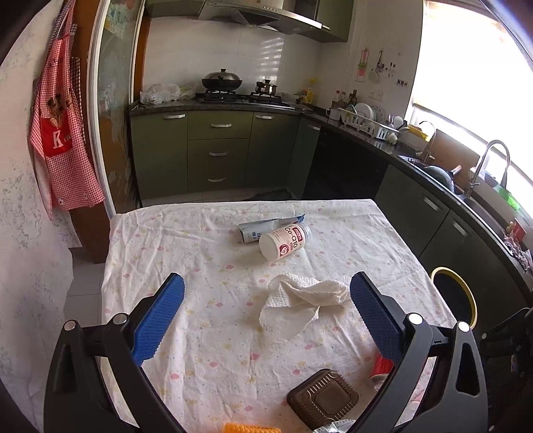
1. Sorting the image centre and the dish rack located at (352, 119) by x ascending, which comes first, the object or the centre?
the centre
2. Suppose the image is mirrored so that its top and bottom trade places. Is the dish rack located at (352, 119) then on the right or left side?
right
